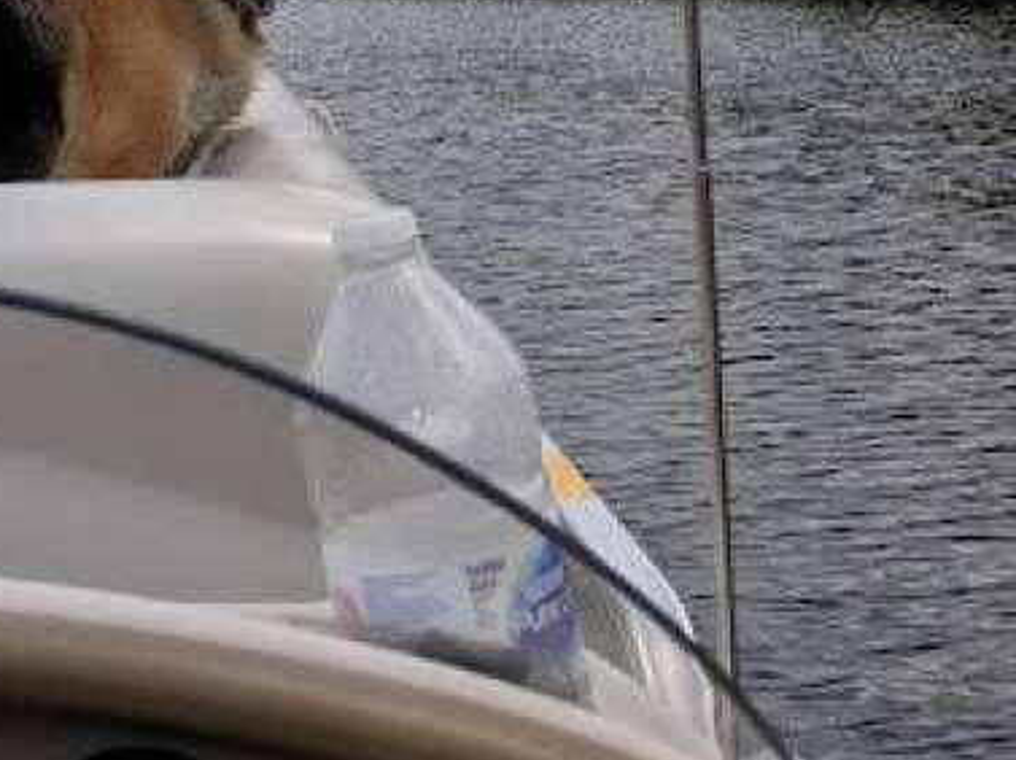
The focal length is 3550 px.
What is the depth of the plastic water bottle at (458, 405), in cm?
84.1
